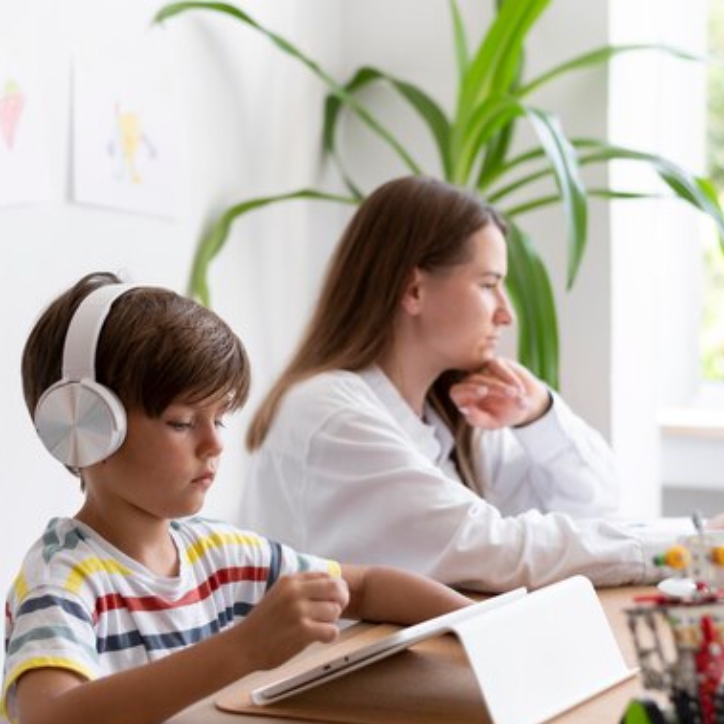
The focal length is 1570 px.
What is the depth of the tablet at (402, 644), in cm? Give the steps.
Edges: (252, 703), (526, 589)
Actual size ~ 24.3 cm
Size in the image = sqrt((526 - 252)**2 + (703 - 589)**2) = 297 px
Depth = focal length * actual size / size in the image = 1570 * 24.3 / 297 = 128.5 cm
